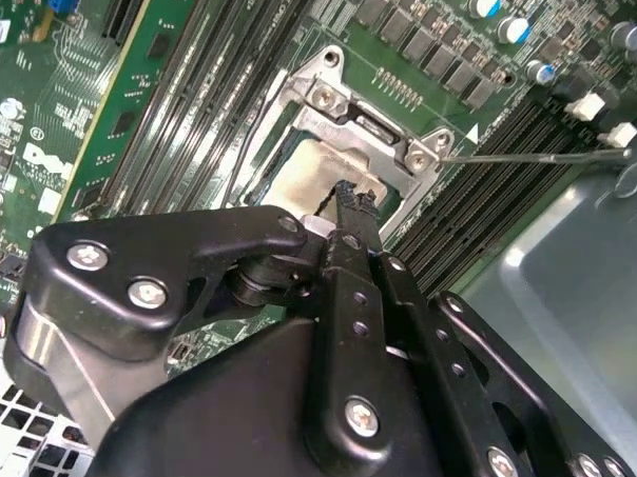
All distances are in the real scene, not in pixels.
| point-to-point distance the spot at (x=366, y=39)–the spot at (x=551, y=269) | 12 cm |
| viewer distance to the spot at (x=366, y=39) | 15 cm |
| depth separation the spot at (x=167, y=462) to the spot at (x=303, y=120) | 11 cm |
| proximity winner the spot at (x=117, y=330) vs the spot at (x=298, y=118) | The spot at (x=117, y=330) |
| the spot at (x=551, y=269) range from camera | 18 cm |
| depth reading for the spot at (x=247, y=99) | 16 cm |
